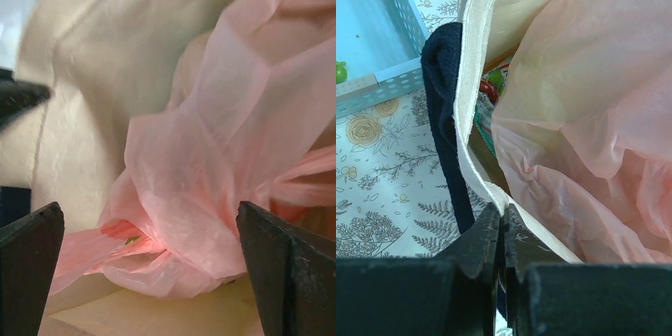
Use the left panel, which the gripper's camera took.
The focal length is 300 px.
[request] How far left or right of the fingertips is the pink bag at (x=244, y=119)?
[reply] 0.050 metres right
[request] depth from camera for the pink bag at (x=244, y=119)
[reply] 0.161 metres
